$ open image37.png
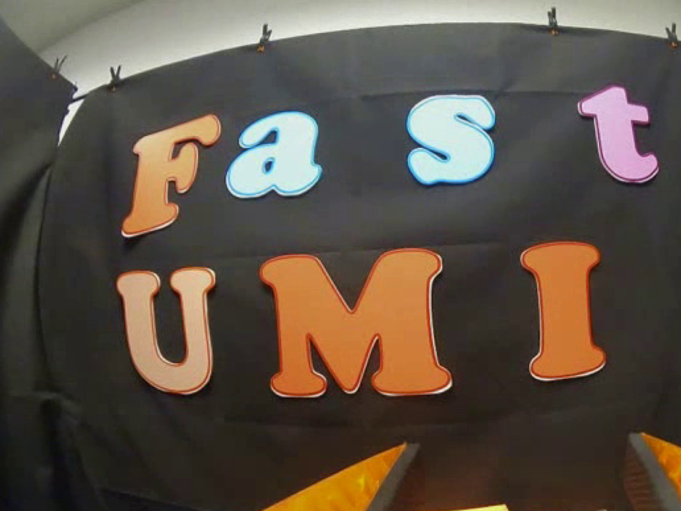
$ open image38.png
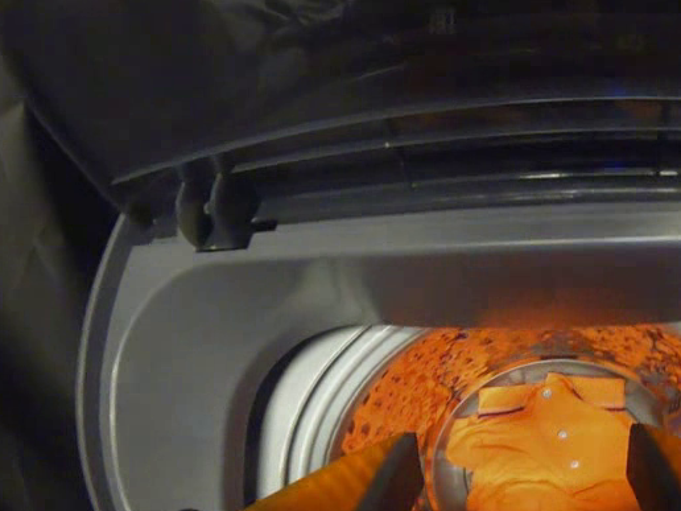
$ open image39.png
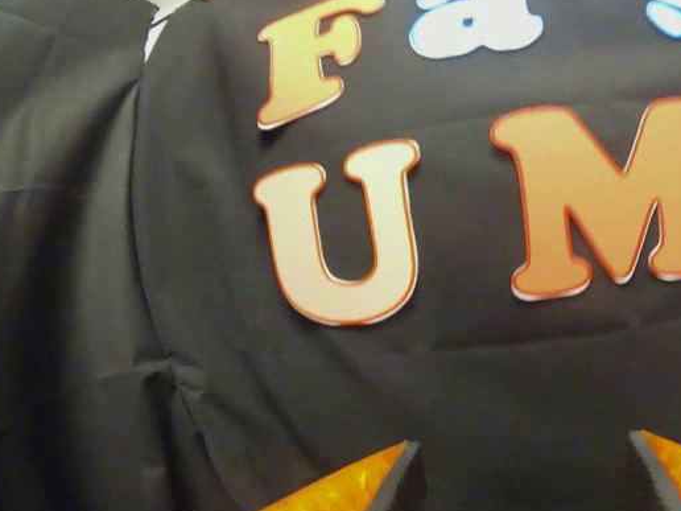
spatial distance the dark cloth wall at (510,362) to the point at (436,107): 45.3 cm
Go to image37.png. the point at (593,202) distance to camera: 82.9 cm
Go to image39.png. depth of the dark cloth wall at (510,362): 54.6 cm
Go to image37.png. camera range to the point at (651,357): 70.2 cm
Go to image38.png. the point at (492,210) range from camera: 11.3 cm
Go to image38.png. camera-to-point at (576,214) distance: 10.1 cm
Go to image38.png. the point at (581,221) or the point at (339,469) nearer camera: the point at (581,221)
